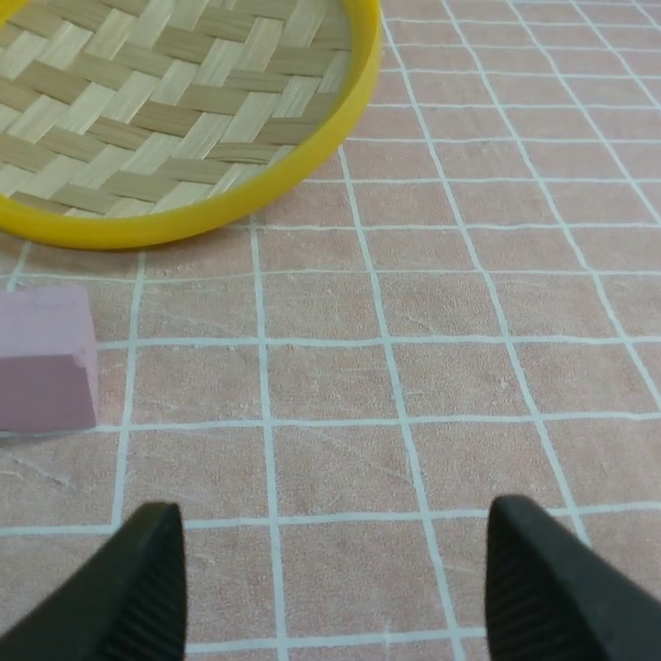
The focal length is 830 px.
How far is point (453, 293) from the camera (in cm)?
34.1
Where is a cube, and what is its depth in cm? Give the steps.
Location: (35, 358)
Edge pixels: (30, 289), (37, 432)
Apparent size = sqrt((37 - 30)^2 + (432 - 289)^2) = 143 px
True size ≈ 4.7 cm
Distance = focal length * true size / apparent size = 830 * 4.7 / 143 = 27.3 cm
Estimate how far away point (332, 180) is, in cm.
40.3
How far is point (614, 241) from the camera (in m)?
0.375
